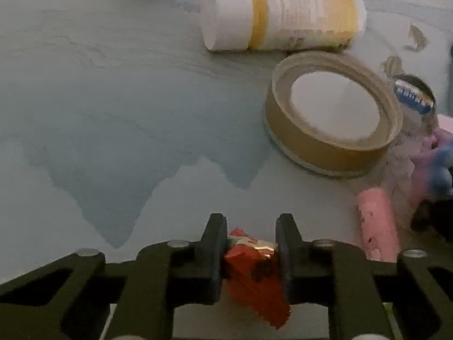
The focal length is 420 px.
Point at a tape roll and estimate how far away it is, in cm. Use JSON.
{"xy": [320, 152], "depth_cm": 20.5}
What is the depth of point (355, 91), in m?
0.236
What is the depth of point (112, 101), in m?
0.221
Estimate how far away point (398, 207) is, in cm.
20.8
